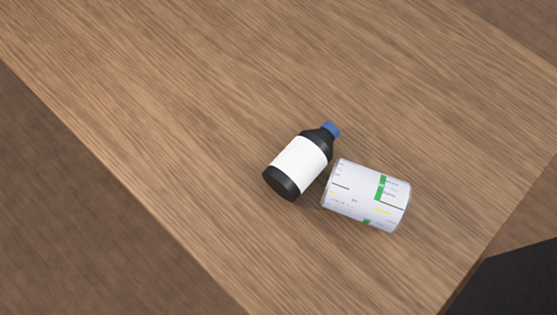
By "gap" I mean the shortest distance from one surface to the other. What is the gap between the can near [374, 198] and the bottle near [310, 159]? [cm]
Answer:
0.7
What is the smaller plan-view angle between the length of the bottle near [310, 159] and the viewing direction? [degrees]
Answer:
39
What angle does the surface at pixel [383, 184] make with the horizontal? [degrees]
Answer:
18
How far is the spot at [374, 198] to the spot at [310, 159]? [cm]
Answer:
10.2
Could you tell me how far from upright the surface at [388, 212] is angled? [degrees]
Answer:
53
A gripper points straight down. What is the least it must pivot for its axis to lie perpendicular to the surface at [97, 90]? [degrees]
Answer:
0
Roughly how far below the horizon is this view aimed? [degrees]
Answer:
68
